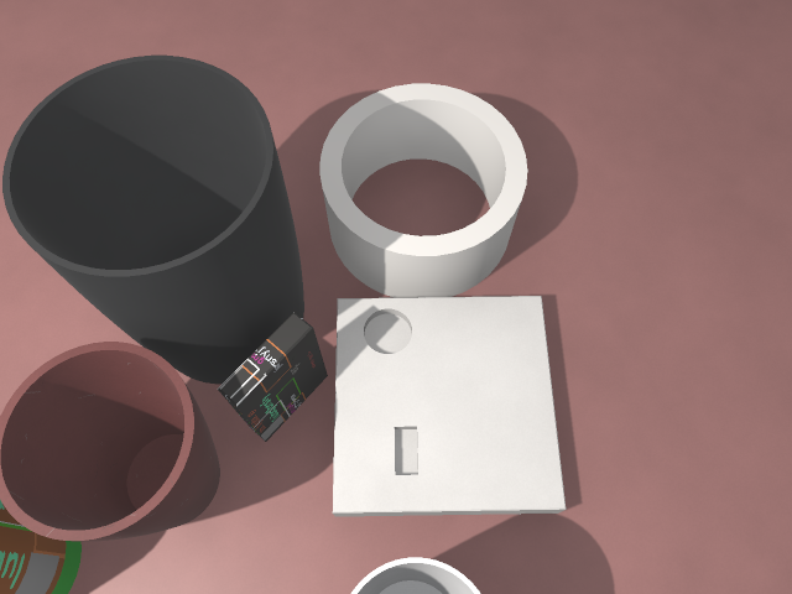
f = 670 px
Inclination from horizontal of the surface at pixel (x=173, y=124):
89 degrees
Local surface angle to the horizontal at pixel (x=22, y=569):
90 degrees
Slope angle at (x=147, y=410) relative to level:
81 degrees
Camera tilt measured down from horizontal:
66 degrees
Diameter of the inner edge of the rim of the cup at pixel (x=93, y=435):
5.9 cm
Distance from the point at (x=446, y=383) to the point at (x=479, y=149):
12.1 cm
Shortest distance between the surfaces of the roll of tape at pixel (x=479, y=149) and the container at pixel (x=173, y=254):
2.0 cm
